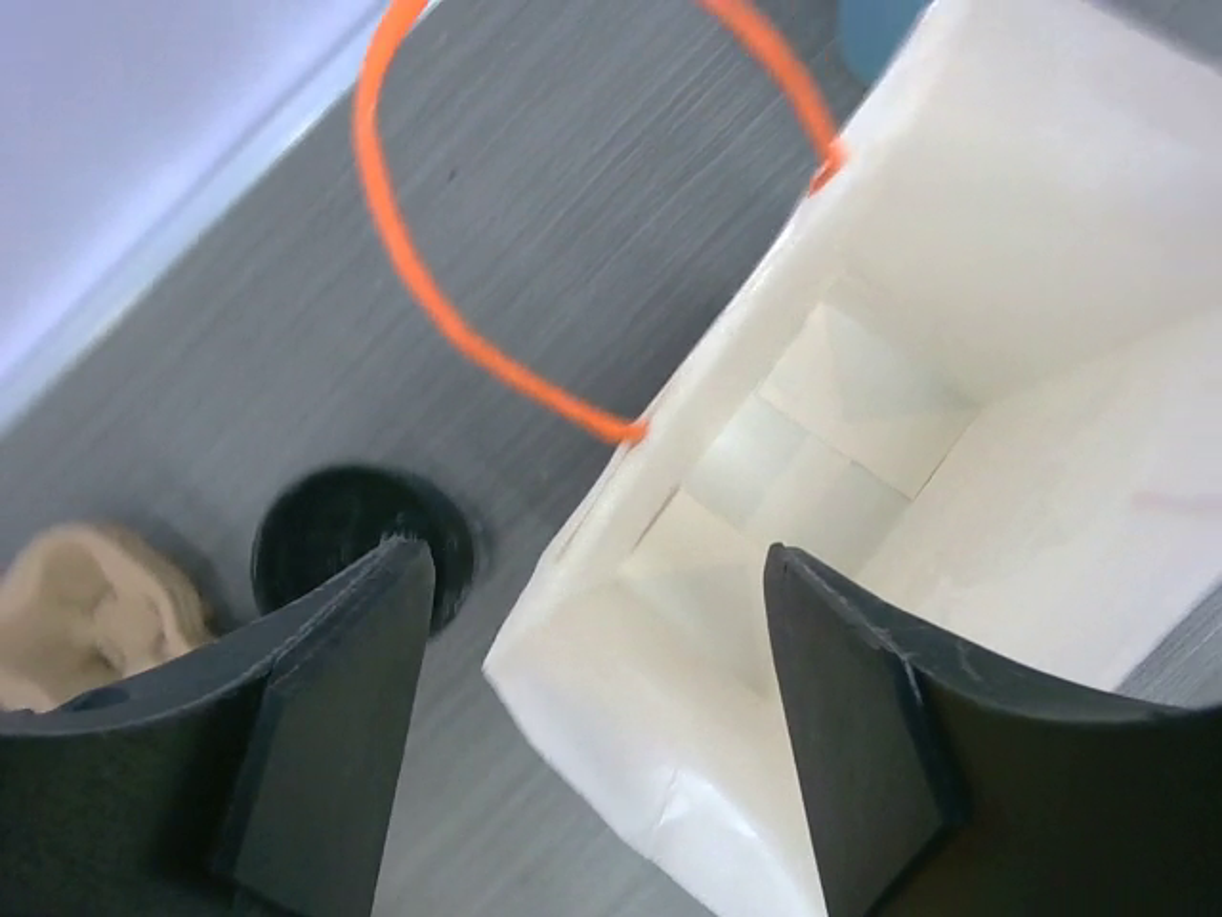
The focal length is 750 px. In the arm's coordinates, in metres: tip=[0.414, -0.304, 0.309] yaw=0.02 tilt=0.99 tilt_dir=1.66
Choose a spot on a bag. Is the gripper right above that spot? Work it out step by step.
Bag: pixel (951, 396)
Going straight down, the gripper lands at: (650, 547)
Gap right in the image ≈ 0.173 m
Gap up in the image ≈ 0.086 m
Image right, in the arm's axes = (cos(yaw), sin(yaw)) = (cos(0.02), sin(0.02)) = (1.000, 0.020)
Image up, in the arm's axes = (-sin(yaw), cos(yaw)) = (-0.020, 1.000)
Move = gap right × image right + gap up × image up = 0.173 × (1.000, 0.020) + 0.086 × (-0.020, 1.000) = (0.171, 0.089) m
New position = tip + move = (0.414, -0.304) + (0.171, 0.089) = (0.585, -0.215) m
Length of the move = √(0.171² + 0.089²) = 0.193 m
Lined up (within 0.02 m)? 0.193 ≥ 0.02, so no
